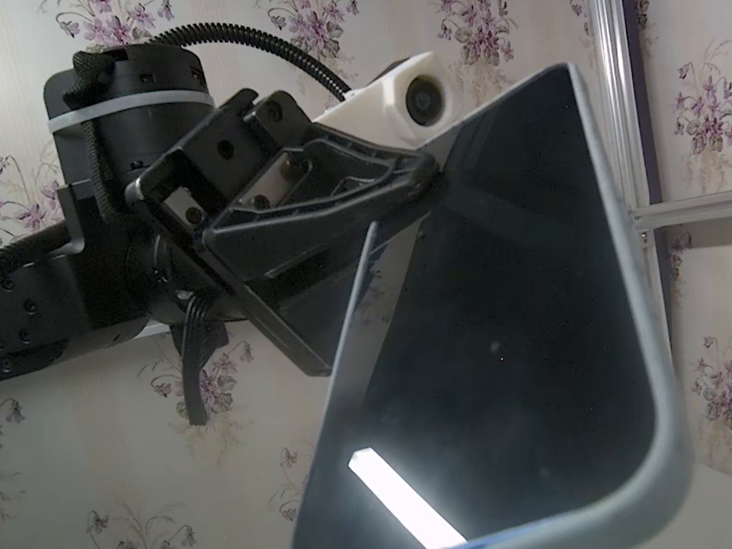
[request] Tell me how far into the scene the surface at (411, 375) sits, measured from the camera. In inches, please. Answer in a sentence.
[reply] The surface at (411, 375) has a depth from the camera of 4.3 inches.
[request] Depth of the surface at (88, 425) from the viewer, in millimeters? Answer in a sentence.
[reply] The camera is separated from the surface at (88, 425) by 678 millimeters.
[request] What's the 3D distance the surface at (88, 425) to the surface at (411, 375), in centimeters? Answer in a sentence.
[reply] The vector from the surface at (88, 425) to the surface at (411, 375) has a length of 66.3 centimeters.
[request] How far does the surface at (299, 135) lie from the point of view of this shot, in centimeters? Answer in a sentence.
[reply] From where the picture was taken, the surface at (299, 135) is about 23.0 centimeters away.
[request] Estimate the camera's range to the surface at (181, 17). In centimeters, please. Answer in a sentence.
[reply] The surface at (181, 17) lies at roughly 70.3 centimeters from the camera.
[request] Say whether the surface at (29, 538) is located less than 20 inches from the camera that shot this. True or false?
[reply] false
